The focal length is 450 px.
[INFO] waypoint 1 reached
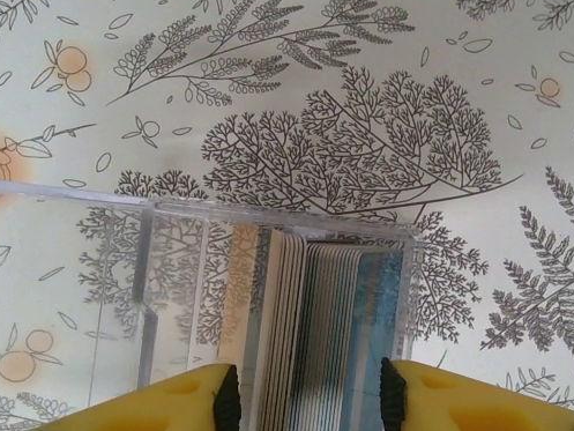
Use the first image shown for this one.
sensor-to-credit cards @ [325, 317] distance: 0.144 metres
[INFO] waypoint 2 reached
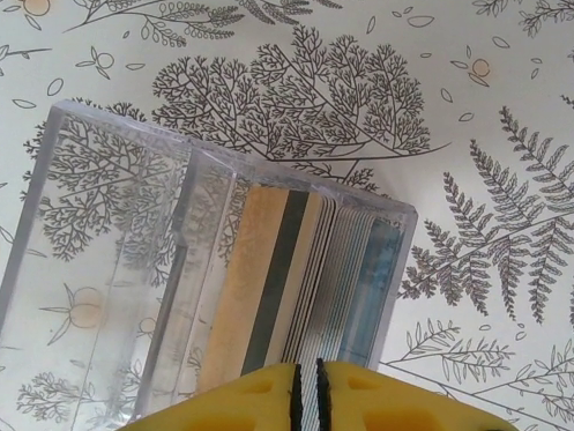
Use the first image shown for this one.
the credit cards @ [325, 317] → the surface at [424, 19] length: 0.114 metres
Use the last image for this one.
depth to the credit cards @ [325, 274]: 0.176 metres
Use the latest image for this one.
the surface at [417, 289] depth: 0.182 metres
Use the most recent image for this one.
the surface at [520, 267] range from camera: 0.187 metres
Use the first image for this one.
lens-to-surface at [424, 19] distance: 0.164 metres
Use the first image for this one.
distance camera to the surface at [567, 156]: 0.166 metres
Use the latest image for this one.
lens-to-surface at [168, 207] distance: 0.169 metres
